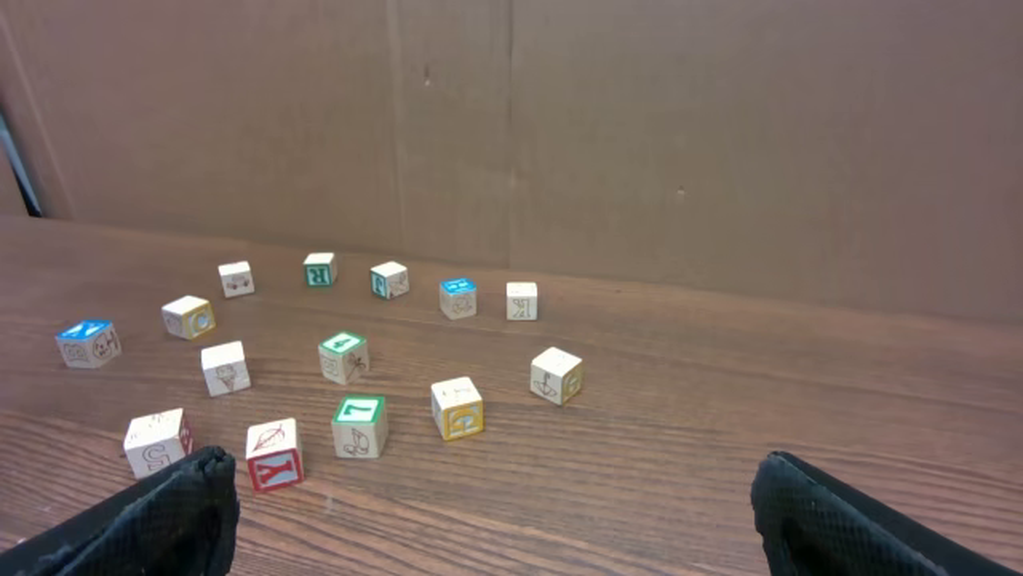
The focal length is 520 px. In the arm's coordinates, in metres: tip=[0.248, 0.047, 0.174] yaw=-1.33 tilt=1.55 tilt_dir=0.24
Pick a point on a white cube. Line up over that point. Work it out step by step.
White cube: pixel (157, 439)
Spot straight below the gripper: below the image
Offset right in the image ≈ -0.223 m
Offset up in the image ≈ 0.181 m
Image right, in the arm's axes = (cos(yaw), sin(yaw)) = (cos(-1.33), sin(-1.33)) = (0.238, -0.971)
Image up, in the arm's axes = (-sin(yaw), cos(yaw)) = (0.971, 0.238)
Move = offset right * image right + offset up * image up = -0.223 * (0.238, -0.971) + 0.181 * (0.971, 0.238) = (0.123, 0.260) m
Goal = tip + move = (0.248, 0.047) + (0.123, 0.260) = (0.371, 0.307) m
Length of the move = sqrt(0.123^2 + 0.260^2) = 0.288 m
Lined up before the move (within 0.02 m)? 0.288 >= 0.02, so no
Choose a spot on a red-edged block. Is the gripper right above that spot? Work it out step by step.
Red-edged block: pixel (275, 471)
Spot straight below the gripper: below the image
Offset right in the image ≈ -0.144 m
Offset up in the image ≈ 0.168 m
Image right, in the arm's axes = (cos(yaw), sin(yaw)) = (cos(-1.33), sin(-1.33)) = (0.238, -0.971)
Image up, in the arm's axes = (-sin(yaw), cos(yaw)) = (0.971, 0.238)
Move = offset right * image right + offset up * image up = -0.144 * (0.238, -0.971) + 0.168 * (0.971, 0.238) = (0.129, 0.180) m
Goal = tip + move = (0.248, 0.047) + (0.129, 0.180) = (0.377, 0.227) m
Length of the move = sqrt(0.129^2 + 0.180^2) = 0.221 m
Lined up (within 0.02 m)? 0.221 >= 0.02, so no
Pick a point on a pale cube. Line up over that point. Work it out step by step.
Pale cube: pixel (360, 416)
Spot straight below the gripper: below the image
Offset right in the image ≈ -0.098 m
Offset up in the image ≈ 0.202 m
Image right, in the arm's axes = (cos(yaw), sin(yaw)) = (cos(-1.33), sin(-1.33)) = (0.238, -0.971)
Image up, in the arm's axes = (-sin(yaw), cos(yaw)) = (0.971, 0.238)
Move = offset right * image right + offset up * image up = -0.098 * (0.238, -0.971) + 0.202 * (0.971, 0.238) = (0.173, 0.143) m
Goal = tip + move = (0.248, 0.047) + (0.173, 0.143) = (0.421, 0.190) m
Length of the move = sqrt(0.173^2 + 0.143^2) = 0.224 m
Lined up before the move (within 0.02 m)? 0.224 >= 0.02, so no
